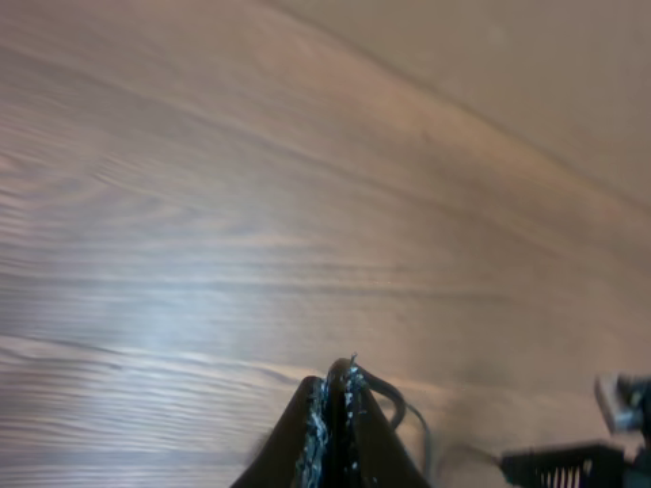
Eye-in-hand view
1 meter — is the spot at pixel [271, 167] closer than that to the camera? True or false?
True.
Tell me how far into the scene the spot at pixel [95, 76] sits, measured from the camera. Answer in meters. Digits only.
0.37
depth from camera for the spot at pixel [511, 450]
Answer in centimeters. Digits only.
51
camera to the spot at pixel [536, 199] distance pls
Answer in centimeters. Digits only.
65
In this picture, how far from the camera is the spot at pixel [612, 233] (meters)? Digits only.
0.75
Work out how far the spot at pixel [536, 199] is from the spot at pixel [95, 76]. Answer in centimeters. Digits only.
59
